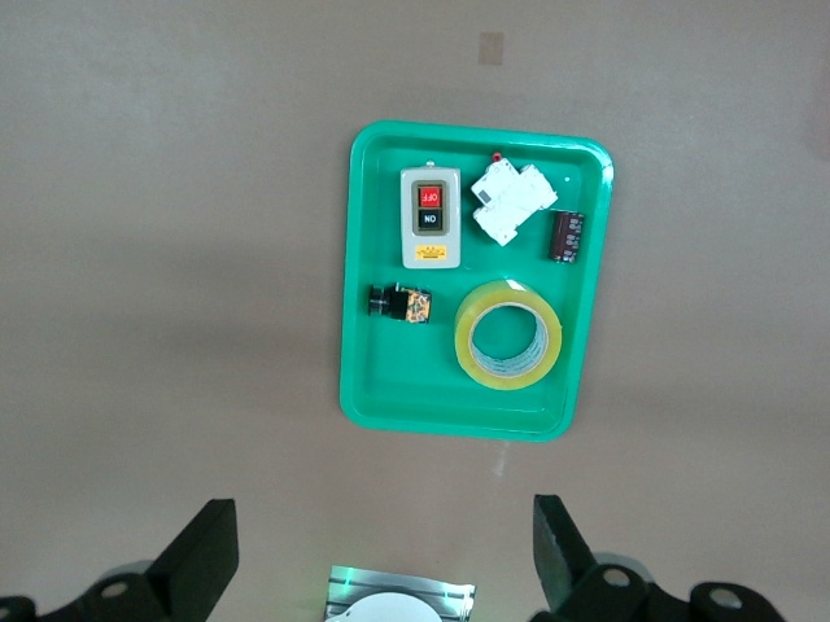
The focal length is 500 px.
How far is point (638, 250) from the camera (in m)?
0.542
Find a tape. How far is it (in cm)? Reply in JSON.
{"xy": [516, 372], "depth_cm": 53.8}
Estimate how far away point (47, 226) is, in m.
0.547
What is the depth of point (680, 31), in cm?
48.6
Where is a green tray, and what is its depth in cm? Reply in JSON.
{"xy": [405, 382], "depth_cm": 58.7}
